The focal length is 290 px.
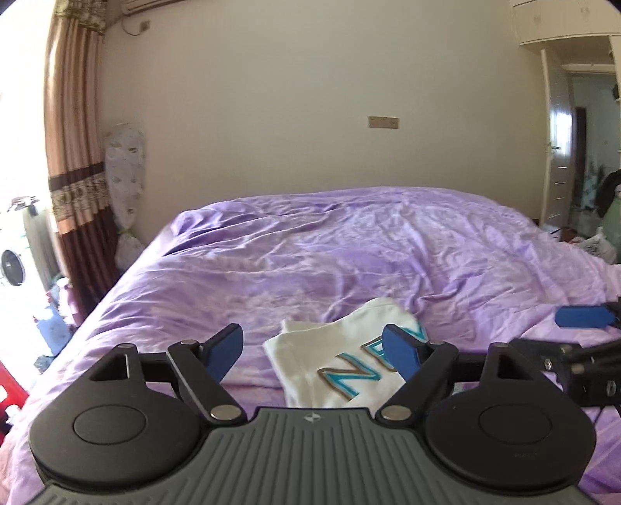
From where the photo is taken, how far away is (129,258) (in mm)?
1778

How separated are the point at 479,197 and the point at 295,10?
181.4 centimetres

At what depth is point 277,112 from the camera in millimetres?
1851

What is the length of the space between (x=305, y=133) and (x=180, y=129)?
91.3cm

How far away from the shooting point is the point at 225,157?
192.3 cm

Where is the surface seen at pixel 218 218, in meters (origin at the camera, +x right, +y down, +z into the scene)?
(-0.336, -0.148, 1.001)

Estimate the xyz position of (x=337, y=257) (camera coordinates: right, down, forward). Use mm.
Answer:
(70, -5, 768)

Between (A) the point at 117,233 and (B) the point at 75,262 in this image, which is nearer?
(B) the point at 75,262

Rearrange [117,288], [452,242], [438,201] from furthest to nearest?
[438,201]
[452,242]
[117,288]

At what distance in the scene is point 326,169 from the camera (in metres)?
2.058

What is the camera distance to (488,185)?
7.122ft

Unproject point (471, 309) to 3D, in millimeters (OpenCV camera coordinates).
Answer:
(326, 100, 519)

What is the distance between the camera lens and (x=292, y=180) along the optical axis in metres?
2.060

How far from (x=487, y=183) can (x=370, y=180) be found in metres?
1.116

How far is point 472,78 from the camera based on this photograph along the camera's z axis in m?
1.787

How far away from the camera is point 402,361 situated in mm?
111

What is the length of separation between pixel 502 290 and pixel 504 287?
1.3 centimetres

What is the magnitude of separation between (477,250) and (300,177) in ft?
5.105

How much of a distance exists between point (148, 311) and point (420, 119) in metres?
2.212

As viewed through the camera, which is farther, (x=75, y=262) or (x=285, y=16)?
(x=285, y=16)

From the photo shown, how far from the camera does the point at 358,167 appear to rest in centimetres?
207.6

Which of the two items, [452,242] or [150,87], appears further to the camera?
[150,87]

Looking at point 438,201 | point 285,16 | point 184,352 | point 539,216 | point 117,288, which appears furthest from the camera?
point 539,216
